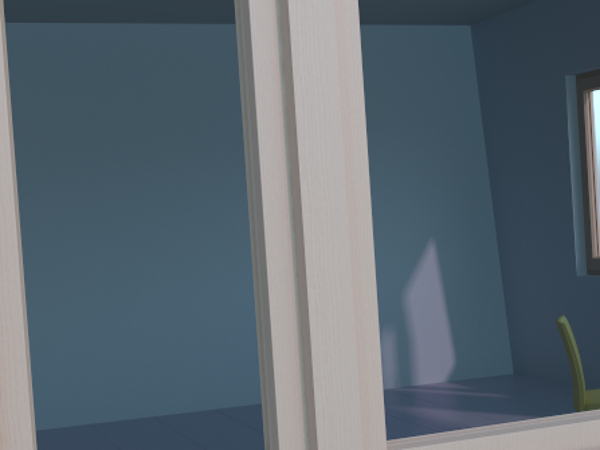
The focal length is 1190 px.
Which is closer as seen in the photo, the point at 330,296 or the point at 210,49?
the point at 330,296

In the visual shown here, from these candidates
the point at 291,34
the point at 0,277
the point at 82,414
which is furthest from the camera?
the point at 82,414

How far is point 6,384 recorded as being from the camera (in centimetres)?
161

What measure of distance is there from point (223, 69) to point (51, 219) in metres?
1.50

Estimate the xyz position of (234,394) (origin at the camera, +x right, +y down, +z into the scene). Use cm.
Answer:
(-42, 109, 773)

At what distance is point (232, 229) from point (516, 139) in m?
2.01

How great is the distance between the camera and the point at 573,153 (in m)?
7.41

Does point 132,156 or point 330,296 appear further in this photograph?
point 132,156

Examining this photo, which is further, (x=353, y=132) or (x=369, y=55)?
(x=369, y=55)

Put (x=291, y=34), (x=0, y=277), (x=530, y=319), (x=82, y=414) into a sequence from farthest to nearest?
1. (x=530, y=319)
2. (x=82, y=414)
3. (x=291, y=34)
4. (x=0, y=277)

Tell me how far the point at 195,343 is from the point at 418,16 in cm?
265

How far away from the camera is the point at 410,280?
8.13m

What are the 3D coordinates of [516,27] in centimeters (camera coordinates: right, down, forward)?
(145, -133, 795)

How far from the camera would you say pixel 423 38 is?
844 centimetres

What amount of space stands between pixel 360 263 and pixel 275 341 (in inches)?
6.8

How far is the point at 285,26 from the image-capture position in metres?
1.73

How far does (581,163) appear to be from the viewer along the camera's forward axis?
24.2 ft

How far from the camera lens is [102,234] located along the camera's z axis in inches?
296

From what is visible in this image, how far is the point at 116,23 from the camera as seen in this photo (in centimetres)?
776

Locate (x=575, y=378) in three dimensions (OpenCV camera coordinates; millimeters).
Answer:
(1110, 618, 4719)

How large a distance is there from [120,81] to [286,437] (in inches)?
244

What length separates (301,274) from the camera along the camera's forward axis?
174cm

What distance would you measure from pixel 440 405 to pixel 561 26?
2.48m
